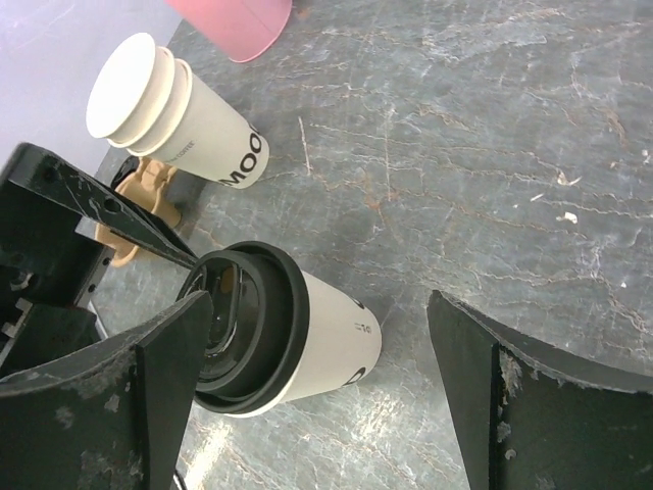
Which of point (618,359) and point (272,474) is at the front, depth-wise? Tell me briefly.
Point (618,359) is closest.
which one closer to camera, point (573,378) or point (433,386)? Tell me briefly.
The nearer one is point (573,378).
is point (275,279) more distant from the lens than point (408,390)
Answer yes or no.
No
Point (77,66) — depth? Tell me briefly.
About 604 millimeters from the camera.
